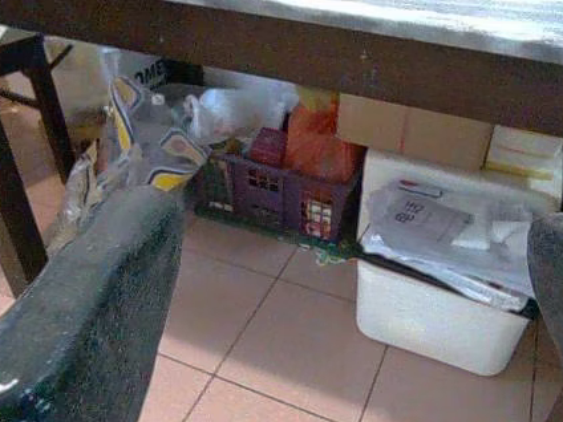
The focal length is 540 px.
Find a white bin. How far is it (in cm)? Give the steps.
Pixel: (406, 313)
Edge pixels: (357, 296), (514, 350)
Apparent size = √((514 − 357)² + (350 − 296)²) = 166 px
True size ≈ 28.8 cm
Distance from the camera = focal length × true size / apparent size = 540 × 28.8 / 166 = 93.7 cm
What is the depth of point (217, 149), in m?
1.27
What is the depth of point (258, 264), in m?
1.22
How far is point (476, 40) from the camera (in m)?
0.46
